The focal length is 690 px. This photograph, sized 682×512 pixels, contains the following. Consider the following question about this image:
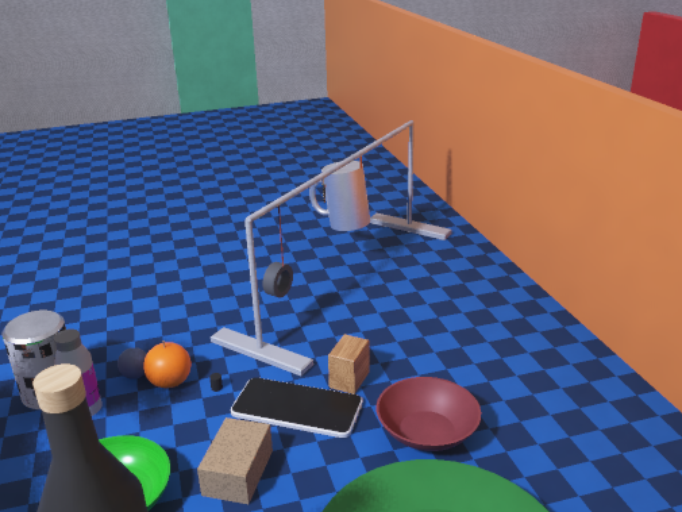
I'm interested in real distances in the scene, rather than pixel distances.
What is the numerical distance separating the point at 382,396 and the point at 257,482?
0.18 m

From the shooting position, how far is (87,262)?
123.6 cm

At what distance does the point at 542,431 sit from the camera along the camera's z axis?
83.0 cm

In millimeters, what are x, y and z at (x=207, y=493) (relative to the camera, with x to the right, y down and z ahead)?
(-144, 256, 744)

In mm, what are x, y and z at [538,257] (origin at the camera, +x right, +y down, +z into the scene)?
(315, 2, 1119)

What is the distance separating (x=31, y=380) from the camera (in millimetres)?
851

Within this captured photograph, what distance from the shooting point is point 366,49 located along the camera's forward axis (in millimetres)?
1765

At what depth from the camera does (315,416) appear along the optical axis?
84.7cm

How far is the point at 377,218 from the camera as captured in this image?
1.34 m

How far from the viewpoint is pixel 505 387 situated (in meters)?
0.90

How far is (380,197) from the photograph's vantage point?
1464 mm

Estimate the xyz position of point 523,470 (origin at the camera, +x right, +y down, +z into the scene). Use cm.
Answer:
(20.1, 23.7, 77.5)

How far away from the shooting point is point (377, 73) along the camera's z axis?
1.72 m
